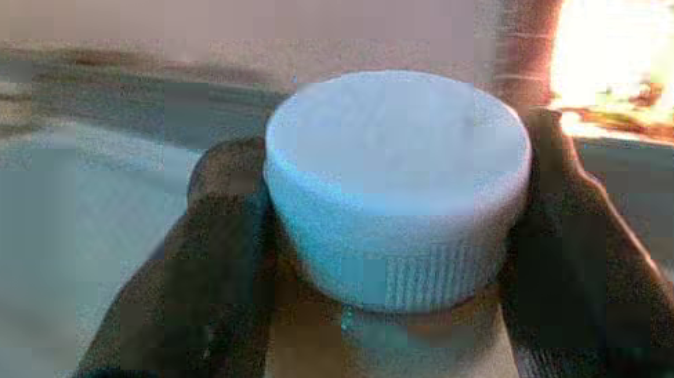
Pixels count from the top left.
<question>How about the white cap, does it exceed 20 mm across?</question>
<answer>Yep</answer>
<question>Depth estimate for the white cap, please. Roughly is fine.</question>
<answer>68 mm</answer>
